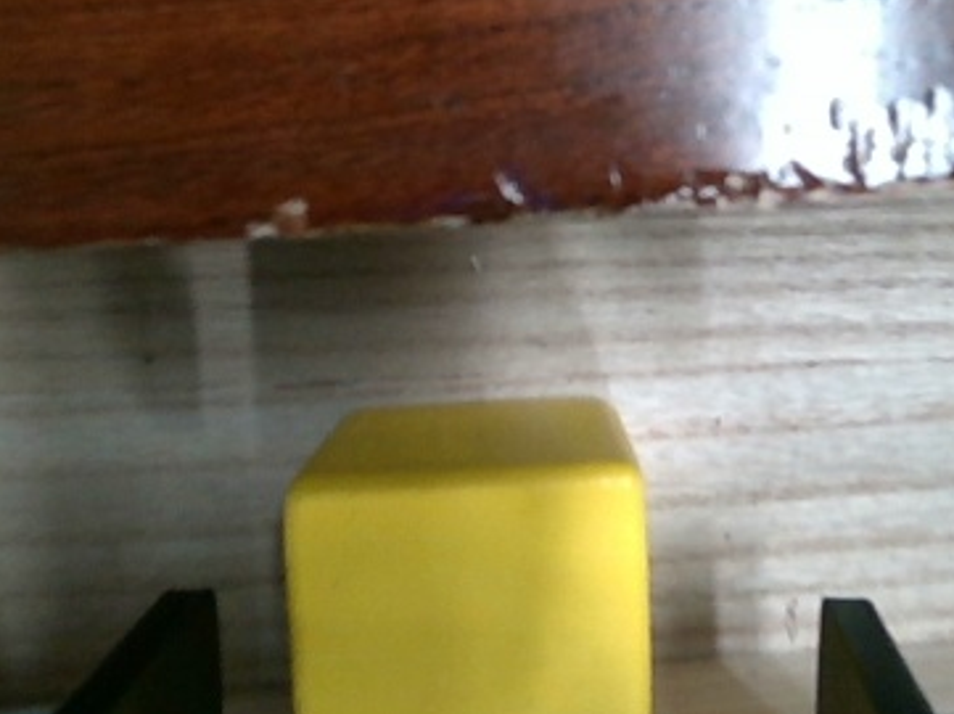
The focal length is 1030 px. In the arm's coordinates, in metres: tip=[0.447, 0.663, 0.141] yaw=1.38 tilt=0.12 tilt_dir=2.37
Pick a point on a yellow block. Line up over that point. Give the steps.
Yellow block: at (463, 538)
Going straight down, the gripper lands at: (528, 622)
Error right in the picture ≈ -0.009 m
Error up in the picture ≈ 0.022 m
Picture right, in the arm's axes = (cos(yaw), sin(yaw)) = (cos(1.38), sin(1.38)) = (0.190, 0.982)
Picture up, in the arm's axes = (-sin(yaw), cos(yaw)) = (-0.982, 0.190)
Move = error right * picture right + error up * picture up = -0.009 * (0.190, 0.982) + 0.022 * (-0.982, 0.190) = (-0.023, -0.005) m
Goal = tip + move = (0.447, 0.663) + (-0.023, -0.005) = (0.424, 0.658) m
Distance to move = sqrt((-0.023)^2 + (-0.005)^2) = 0.024 m
Lined up to begin with (within 0.02 m)? 0.024 >= 0.02, so no
